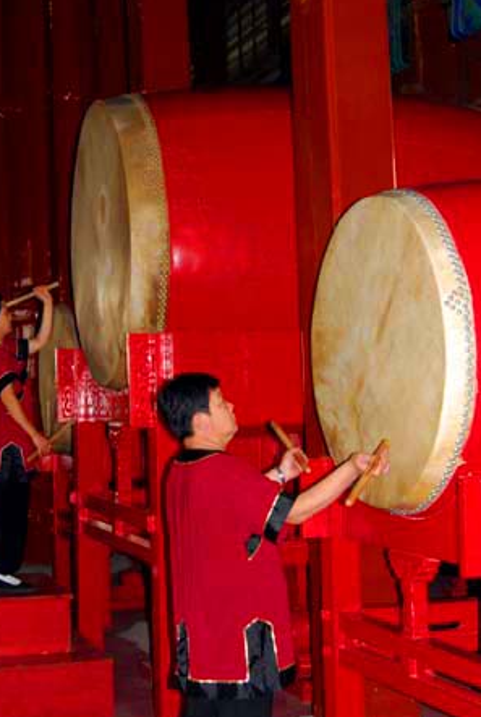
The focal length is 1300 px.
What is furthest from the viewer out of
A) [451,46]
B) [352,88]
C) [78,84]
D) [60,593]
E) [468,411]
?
[78,84]

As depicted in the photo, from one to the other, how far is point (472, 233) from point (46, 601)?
7.62ft

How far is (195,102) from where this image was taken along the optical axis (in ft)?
13.8

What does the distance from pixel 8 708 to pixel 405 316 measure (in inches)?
83.9

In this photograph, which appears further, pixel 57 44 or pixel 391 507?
pixel 57 44

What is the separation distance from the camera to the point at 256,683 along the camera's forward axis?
267cm

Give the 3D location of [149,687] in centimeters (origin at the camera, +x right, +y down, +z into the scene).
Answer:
(-34, 122, 478)

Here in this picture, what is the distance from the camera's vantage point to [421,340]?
2.79 m

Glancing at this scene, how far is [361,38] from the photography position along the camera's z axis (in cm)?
374

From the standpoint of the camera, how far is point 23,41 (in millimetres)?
8973

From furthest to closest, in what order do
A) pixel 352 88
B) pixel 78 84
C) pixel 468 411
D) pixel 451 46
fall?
pixel 78 84, pixel 451 46, pixel 352 88, pixel 468 411

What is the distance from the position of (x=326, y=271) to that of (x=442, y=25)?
4643 millimetres

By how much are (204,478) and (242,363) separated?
1571 millimetres

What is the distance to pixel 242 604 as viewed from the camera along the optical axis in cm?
270

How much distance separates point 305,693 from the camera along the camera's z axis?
4523 millimetres

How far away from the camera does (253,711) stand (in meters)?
2.70

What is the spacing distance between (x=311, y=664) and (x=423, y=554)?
61.3 inches

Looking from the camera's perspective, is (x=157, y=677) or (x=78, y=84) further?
(x=78, y=84)

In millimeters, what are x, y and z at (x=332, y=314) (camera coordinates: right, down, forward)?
(231, -110, 3275)

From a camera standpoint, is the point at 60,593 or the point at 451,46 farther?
the point at 451,46

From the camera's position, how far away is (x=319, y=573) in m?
3.82

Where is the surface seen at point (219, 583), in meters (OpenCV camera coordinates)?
(-0.04, 0.47, 2.69)

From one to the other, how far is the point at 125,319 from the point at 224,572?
164 cm
